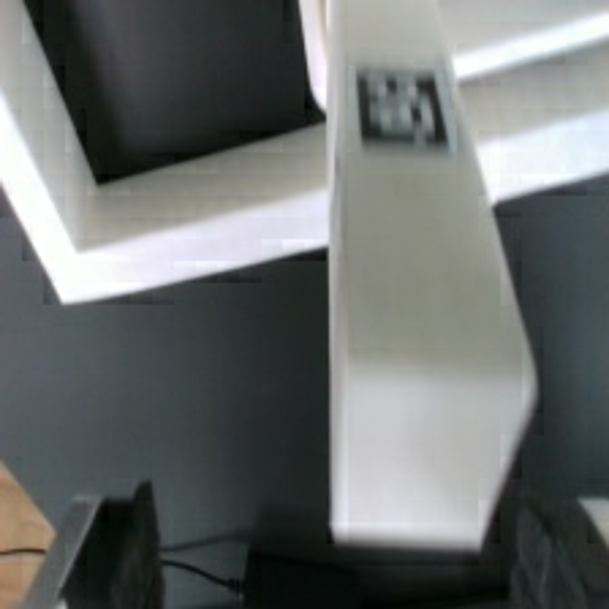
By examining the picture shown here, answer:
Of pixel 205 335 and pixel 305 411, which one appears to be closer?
pixel 205 335

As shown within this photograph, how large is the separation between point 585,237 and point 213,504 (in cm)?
30.8

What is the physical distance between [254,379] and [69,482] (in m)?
0.190

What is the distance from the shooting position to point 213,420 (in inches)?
13.03

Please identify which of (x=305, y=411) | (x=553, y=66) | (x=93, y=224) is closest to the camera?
(x=553, y=66)

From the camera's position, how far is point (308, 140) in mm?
212

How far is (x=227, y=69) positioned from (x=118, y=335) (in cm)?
14.5

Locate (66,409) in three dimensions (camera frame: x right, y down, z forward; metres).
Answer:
(-0.183, 0.047, 0.326)

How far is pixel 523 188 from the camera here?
0.638 feet

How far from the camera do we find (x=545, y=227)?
0.242 m

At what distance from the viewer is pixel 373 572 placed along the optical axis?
44.3 centimetres

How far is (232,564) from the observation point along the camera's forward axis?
0.441 meters

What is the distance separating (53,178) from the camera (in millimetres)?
201

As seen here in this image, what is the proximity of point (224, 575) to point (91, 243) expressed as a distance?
29.8cm

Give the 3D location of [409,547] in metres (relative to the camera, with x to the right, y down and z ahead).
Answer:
(0.097, 0.135, 0.417)

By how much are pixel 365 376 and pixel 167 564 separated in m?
0.427

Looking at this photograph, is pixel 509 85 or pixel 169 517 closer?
pixel 509 85

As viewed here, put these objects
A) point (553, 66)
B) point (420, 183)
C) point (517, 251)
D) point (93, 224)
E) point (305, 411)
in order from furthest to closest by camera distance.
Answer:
point (305, 411) > point (517, 251) > point (93, 224) > point (553, 66) > point (420, 183)

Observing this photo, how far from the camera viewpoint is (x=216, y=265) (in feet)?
0.706

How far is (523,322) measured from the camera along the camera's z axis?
27.8cm

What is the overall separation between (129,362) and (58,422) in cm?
8.1

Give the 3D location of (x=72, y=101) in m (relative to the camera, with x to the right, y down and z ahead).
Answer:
(-0.116, -0.054, 0.211)

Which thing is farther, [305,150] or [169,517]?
[169,517]
